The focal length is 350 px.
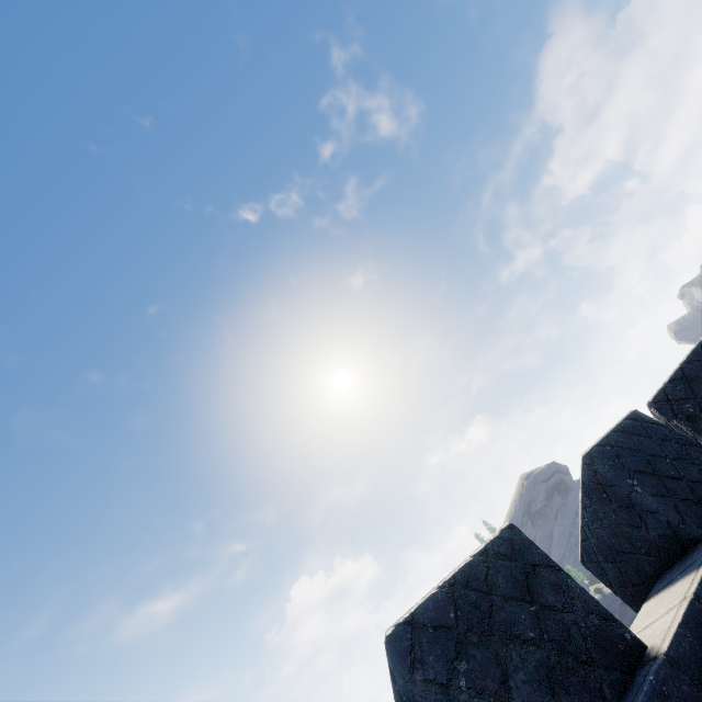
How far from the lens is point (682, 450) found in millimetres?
3625

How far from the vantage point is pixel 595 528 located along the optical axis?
3.53 meters

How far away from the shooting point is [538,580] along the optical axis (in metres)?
2.44

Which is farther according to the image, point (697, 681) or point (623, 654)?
point (623, 654)

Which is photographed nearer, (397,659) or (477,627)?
(397,659)

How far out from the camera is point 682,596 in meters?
2.30

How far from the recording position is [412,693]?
1964 mm

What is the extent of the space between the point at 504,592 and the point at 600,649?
572 mm

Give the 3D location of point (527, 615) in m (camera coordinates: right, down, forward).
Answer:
(1.13, 1.70, 2.25)

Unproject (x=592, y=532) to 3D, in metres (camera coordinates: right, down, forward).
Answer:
(2.45, 1.84, 3.56)

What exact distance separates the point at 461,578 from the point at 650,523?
202cm

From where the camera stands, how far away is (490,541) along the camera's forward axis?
2.66 m

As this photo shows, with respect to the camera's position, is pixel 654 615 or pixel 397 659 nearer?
pixel 397 659

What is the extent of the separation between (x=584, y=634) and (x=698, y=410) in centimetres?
403

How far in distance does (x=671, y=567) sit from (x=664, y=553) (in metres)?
0.11

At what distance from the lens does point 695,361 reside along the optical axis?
481 cm

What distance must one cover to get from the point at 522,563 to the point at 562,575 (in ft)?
0.88

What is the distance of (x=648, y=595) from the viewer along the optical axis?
10.7 ft

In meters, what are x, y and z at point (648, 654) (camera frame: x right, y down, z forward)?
(1.77, 1.80, 2.08)

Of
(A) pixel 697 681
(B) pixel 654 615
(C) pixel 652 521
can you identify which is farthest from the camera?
(C) pixel 652 521

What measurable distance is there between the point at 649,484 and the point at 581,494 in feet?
1.87

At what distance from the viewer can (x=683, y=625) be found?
203 centimetres

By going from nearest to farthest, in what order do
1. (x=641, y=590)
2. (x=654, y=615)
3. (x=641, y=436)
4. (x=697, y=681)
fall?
(x=697, y=681)
(x=654, y=615)
(x=641, y=590)
(x=641, y=436)
